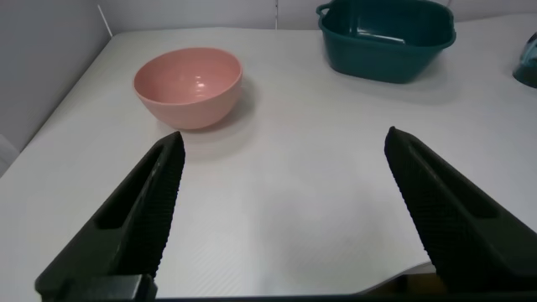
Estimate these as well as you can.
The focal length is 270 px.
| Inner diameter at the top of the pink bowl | 0.144 m |
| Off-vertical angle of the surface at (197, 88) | 46° |
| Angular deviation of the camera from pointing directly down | 43° |
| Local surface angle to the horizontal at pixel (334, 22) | 75° |
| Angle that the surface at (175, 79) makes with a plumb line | 27° |
